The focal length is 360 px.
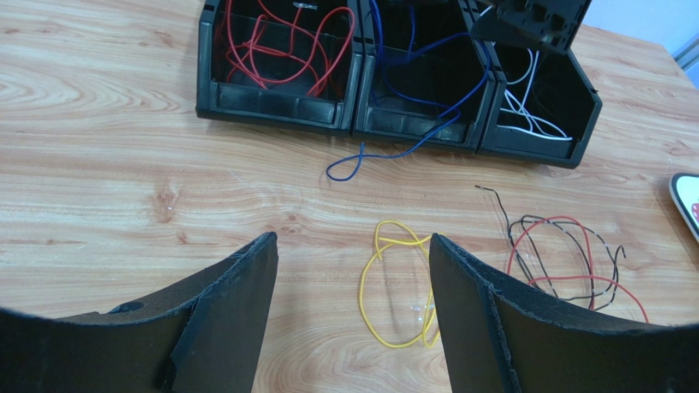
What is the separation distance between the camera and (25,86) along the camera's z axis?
0.27 metres

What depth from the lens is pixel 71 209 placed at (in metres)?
0.24

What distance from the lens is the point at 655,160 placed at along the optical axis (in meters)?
0.46

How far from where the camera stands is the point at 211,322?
81 millimetres

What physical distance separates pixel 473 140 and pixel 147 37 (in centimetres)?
32.0

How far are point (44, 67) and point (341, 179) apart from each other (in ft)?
0.84

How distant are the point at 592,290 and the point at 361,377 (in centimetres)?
23.2

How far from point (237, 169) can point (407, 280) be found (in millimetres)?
161

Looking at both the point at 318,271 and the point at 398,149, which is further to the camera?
the point at 398,149

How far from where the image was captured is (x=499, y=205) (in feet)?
1.12

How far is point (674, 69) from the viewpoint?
2.050ft

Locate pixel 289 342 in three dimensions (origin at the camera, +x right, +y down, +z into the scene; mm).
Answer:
(-42, 93, 231)

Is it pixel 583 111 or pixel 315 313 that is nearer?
pixel 315 313

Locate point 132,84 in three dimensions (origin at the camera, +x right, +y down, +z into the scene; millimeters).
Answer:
(-189, -99, 299)

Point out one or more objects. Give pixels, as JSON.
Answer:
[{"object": "red cable", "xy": [292, 41]}, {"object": "blue cable", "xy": [423, 102]}, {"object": "white cable", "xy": [522, 112]}, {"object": "yellow cable", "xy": [360, 290]}]

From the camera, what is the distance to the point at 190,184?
267 mm

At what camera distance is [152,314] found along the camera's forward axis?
0.07 m

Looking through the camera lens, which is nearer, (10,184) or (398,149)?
(10,184)
